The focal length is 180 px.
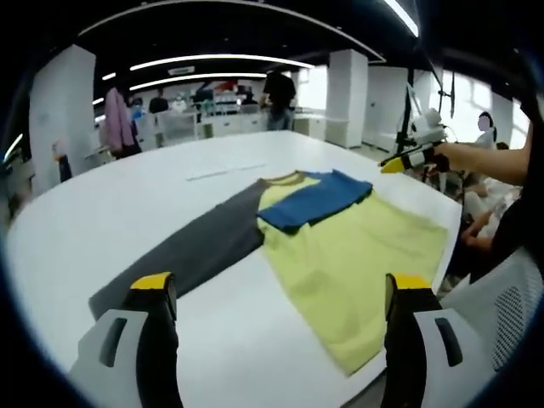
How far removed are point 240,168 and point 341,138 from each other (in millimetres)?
4027

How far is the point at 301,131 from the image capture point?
2.955 meters

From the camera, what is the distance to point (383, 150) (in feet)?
14.088

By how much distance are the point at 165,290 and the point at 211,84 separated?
6.740 metres

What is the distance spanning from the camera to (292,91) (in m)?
2.200

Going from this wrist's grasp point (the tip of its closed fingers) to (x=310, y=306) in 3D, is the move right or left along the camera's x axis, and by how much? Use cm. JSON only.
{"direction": "right", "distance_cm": 3.9}

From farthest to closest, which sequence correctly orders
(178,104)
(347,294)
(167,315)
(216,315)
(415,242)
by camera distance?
(178,104) → (415,242) → (347,294) → (216,315) → (167,315)

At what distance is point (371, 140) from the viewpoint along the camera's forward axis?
4.557m

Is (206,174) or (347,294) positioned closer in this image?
(347,294)

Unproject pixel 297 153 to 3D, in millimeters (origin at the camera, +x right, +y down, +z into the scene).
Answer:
(71, -189, 722)

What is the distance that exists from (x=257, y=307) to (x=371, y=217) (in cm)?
28.3

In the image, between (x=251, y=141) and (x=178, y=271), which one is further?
(x=251, y=141)

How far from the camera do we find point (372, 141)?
4.550 meters

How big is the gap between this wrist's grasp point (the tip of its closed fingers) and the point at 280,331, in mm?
96

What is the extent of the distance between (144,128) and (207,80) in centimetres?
461.7

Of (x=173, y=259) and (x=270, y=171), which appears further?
(x=270, y=171)

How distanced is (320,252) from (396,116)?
5.099 m

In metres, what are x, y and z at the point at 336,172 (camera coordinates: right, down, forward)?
(0.166, -0.078, 0.511)

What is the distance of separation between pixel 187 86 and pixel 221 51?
1834 millimetres

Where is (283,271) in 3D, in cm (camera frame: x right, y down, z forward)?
(0.5, 9.6, 22.8)

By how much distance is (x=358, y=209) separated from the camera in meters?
0.368

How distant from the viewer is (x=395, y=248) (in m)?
0.260

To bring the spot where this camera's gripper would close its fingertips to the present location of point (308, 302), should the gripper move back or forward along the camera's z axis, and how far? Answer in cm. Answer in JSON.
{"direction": "forward", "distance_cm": 6.3}

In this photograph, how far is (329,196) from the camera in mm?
398

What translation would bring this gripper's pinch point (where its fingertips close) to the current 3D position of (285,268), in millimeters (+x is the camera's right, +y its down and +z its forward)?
(10, 42, 108)

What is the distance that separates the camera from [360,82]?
141.04 inches

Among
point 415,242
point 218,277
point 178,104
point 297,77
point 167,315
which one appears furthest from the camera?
point 297,77
